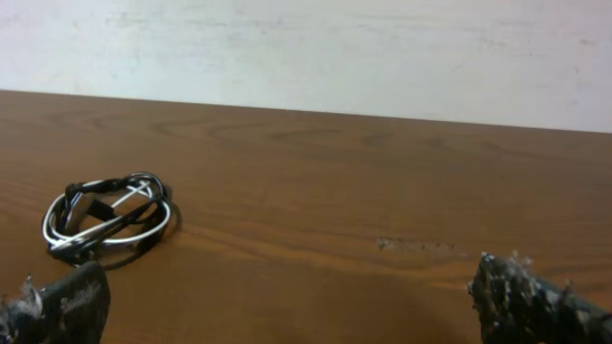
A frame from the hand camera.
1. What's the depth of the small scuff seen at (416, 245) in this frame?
35.7 cm
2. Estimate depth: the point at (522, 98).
56.8 cm
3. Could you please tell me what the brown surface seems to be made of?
It seems to be made of wood, or something with a wood-grain finish.
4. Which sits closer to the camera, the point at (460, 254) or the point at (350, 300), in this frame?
the point at (350, 300)
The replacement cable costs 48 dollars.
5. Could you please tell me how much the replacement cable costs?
The replacement cable costs 48 dollars.
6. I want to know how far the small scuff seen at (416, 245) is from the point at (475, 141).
26.3 cm
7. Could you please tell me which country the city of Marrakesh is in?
Morocco
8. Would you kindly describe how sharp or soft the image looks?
The image looks a little soft, without much fine detail.
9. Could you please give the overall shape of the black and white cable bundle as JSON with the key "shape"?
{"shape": "loop"}
